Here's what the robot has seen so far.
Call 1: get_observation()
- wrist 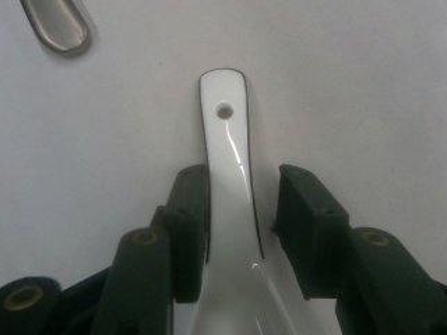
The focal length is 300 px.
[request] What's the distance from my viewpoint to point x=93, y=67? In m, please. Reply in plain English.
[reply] Looking through the camera, point x=93, y=67 is about 0.118 m away.
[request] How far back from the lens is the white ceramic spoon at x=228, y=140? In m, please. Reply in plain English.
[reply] The scene depth at the white ceramic spoon at x=228, y=140 is 0.090 m.
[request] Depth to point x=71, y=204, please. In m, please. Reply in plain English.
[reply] In camera coordinates, point x=71, y=204 has a depth of 0.112 m.
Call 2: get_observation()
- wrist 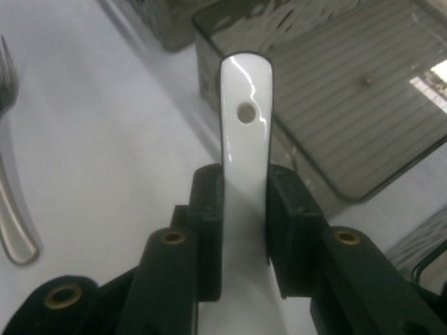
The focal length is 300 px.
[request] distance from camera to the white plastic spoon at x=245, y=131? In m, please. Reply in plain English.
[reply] Looking through the camera, the white plastic spoon at x=245, y=131 is about 0.084 m away.
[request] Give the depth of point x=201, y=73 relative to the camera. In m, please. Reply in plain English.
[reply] The estimated depth of point x=201, y=73 from the camera is 0.232 m.
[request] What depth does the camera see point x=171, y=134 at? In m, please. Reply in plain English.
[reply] Point x=171, y=134 lies at roughly 0.246 m from the camera.
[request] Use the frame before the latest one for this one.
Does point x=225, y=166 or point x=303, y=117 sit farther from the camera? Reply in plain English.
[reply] Of point x=225, y=166 and point x=303, y=117, the more remote from the camera is point x=303, y=117.
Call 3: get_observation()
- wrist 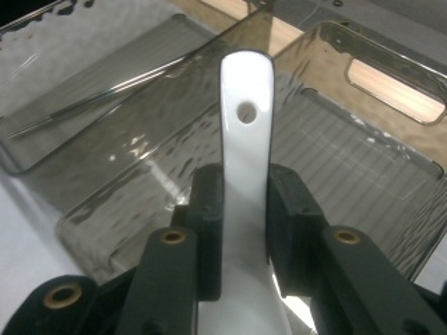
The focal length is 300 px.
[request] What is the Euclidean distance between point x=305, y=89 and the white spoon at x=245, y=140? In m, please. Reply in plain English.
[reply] As the crow flies, point x=305, y=89 to the white spoon at x=245, y=140 is 0.253 m.
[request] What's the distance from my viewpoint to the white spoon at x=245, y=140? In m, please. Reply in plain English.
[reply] The camera's distance to the white spoon at x=245, y=140 comes out to 0.084 m.
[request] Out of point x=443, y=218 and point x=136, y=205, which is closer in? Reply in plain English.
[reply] Of the two, point x=443, y=218 and point x=136, y=205, the one nearest the camera is point x=443, y=218.
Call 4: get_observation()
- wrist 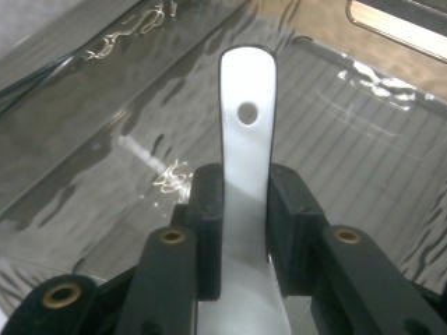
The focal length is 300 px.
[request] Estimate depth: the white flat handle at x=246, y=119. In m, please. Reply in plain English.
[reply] Along the camera's viewing axis, the white flat handle at x=246, y=119 is 0.086 m out.
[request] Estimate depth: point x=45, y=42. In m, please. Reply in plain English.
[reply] Point x=45, y=42 appears at a camera distance of 0.272 m.
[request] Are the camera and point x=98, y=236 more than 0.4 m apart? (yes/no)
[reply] no
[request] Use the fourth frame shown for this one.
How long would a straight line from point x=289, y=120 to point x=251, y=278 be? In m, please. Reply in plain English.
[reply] A string stretched from point x=289, y=120 to point x=251, y=278 would measure 0.156 m.
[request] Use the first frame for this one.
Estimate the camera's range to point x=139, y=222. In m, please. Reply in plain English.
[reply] In camera coordinates, point x=139, y=222 has a depth of 0.112 m.
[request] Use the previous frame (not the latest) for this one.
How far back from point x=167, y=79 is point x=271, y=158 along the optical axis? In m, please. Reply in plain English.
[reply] Point x=271, y=158 is farther from the camera than point x=167, y=79 by 0.045 m.
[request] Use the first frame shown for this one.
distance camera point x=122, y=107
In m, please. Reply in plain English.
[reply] The range from the camera to point x=122, y=107 is 0.117 m.
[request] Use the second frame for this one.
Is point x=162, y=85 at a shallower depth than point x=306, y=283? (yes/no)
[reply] no
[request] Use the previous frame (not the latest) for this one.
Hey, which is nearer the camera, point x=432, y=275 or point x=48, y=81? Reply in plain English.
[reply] Between point x=432, y=275 and point x=48, y=81, the lens is nearest to point x=432, y=275.
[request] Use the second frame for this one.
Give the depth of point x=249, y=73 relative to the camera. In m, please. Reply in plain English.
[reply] Point x=249, y=73 is at a depth of 0.083 m.
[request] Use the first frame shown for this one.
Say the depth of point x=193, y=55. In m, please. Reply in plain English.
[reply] The camera sees point x=193, y=55 at a depth of 0.120 m.
